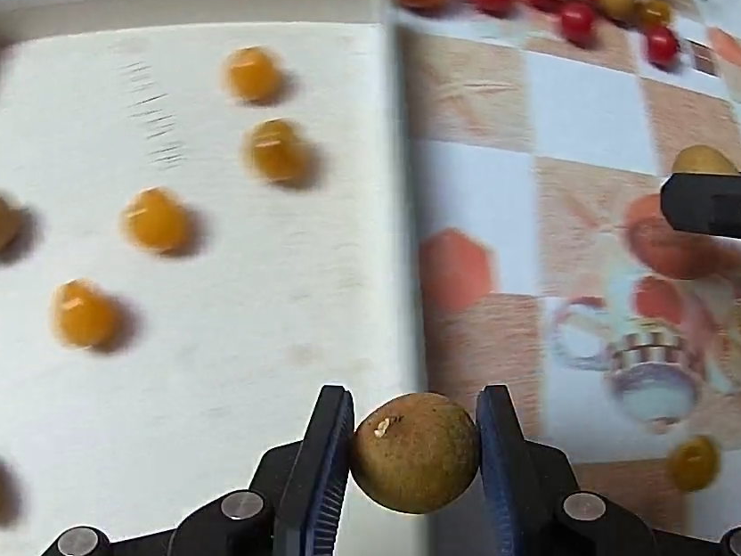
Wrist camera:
gripper aperture needed for the brown fruit at (417, 450)? Roughly is fine.
Answer:
3 cm.
what is distance of the brown fruit at (417, 450) to the camera
Roughly is fine.
Answer:
10 cm.
what is distance of the white tray to the camera
Roughly is fine.
Answer:
20 cm.
